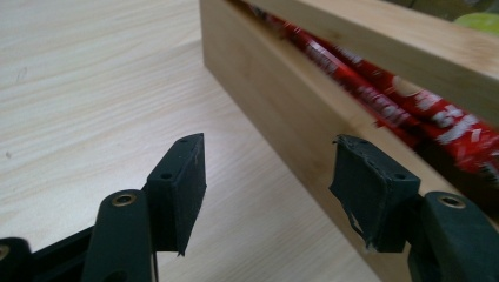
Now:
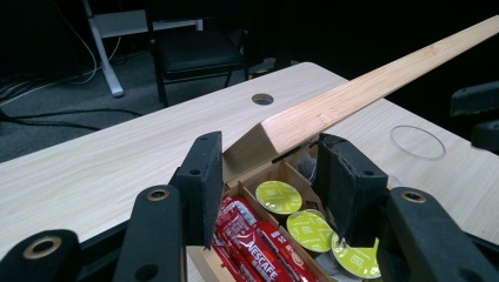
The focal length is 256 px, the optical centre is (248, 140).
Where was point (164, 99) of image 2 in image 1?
out of view
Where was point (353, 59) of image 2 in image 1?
out of view
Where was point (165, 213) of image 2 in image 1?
on the gripper
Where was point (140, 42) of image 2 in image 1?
out of view
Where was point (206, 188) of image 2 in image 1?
on the gripper
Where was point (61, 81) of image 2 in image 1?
out of view
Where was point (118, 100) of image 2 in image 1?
out of view
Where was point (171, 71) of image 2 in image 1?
out of view
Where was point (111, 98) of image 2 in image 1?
out of view
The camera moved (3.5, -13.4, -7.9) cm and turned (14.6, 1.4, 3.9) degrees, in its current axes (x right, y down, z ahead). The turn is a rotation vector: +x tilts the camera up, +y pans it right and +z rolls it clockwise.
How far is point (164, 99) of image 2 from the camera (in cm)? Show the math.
Same point in image 1: out of view, so can't triangulate
Estimated depth ≈ 126.3 cm
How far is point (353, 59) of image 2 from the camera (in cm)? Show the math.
Same point in image 1: out of view, so can't triangulate
Estimated depth ≈ 125.1 cm
